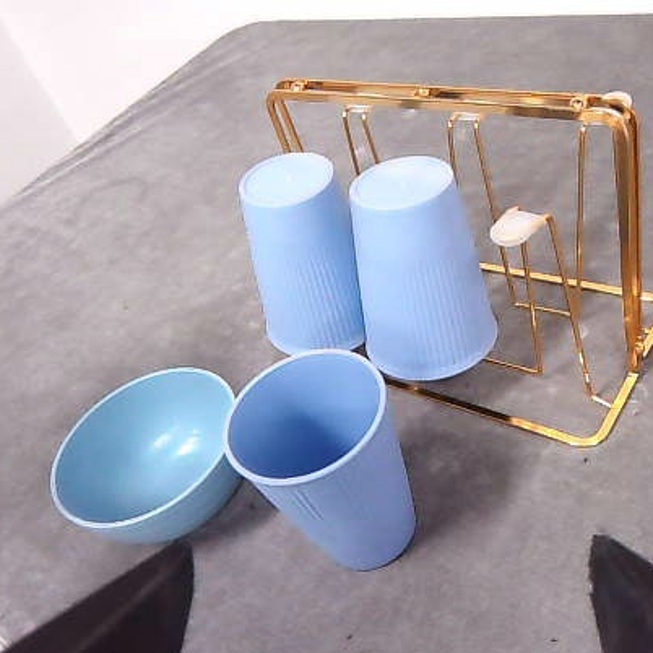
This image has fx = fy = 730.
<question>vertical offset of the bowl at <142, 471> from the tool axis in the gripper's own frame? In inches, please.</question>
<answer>6.2 in down</answer>
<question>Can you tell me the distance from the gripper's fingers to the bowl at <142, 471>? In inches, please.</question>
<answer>approx. 15.8 in</answer>
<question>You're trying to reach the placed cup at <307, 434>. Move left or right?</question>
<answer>left</answer>
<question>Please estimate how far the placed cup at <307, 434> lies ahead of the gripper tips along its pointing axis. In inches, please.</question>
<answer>approx. 10.3 in</answer>
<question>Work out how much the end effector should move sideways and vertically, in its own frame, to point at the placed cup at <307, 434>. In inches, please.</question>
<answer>1.8 in to the left / 3.8 in down</answer>
